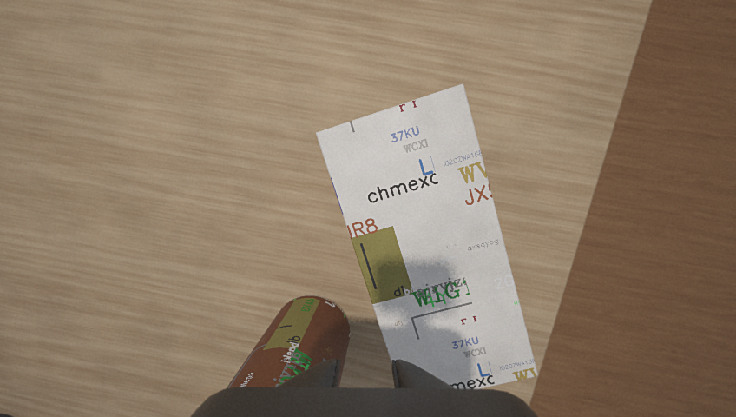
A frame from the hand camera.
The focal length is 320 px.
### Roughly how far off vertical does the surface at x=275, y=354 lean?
Roughly 0 degrees.

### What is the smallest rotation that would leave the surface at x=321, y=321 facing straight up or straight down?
Roughly 90 degrees.

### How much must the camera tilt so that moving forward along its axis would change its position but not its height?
Roughly 79 degrees.

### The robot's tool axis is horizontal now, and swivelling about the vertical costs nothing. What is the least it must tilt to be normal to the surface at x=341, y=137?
Roughly 90 degrees.

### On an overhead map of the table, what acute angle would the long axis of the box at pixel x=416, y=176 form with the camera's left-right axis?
Roughly 73 degrees.

